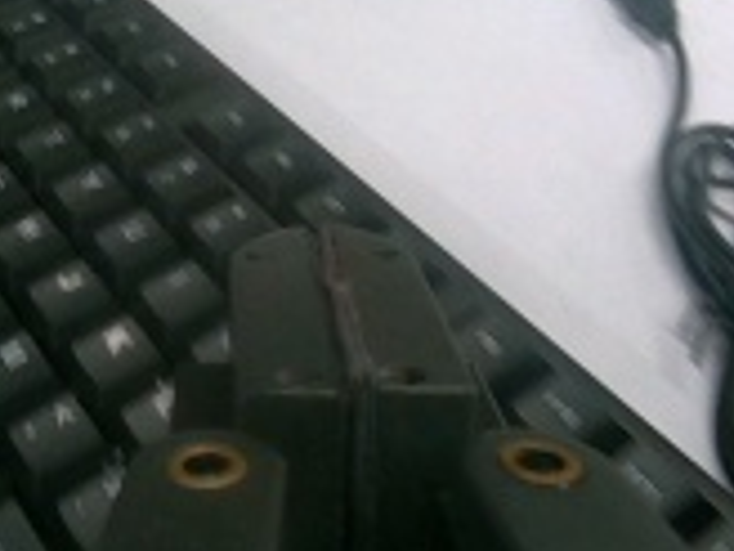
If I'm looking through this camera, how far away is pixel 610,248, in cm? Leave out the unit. 25.1
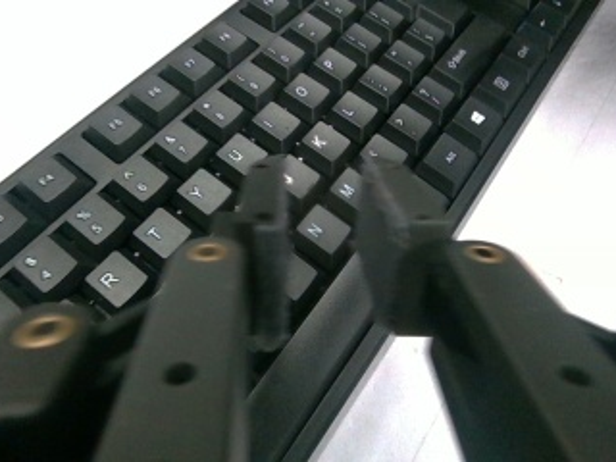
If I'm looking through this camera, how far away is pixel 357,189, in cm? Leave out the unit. 14.3
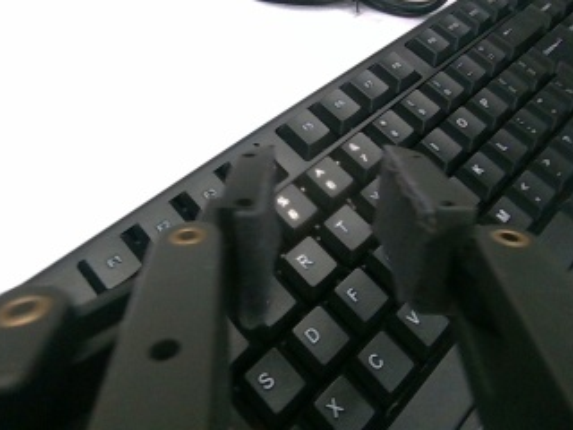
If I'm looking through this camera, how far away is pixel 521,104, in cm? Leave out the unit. 17.8
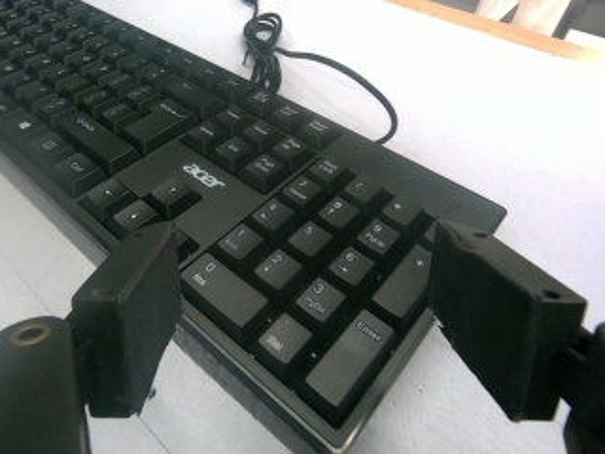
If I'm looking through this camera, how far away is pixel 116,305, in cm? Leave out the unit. 6.5
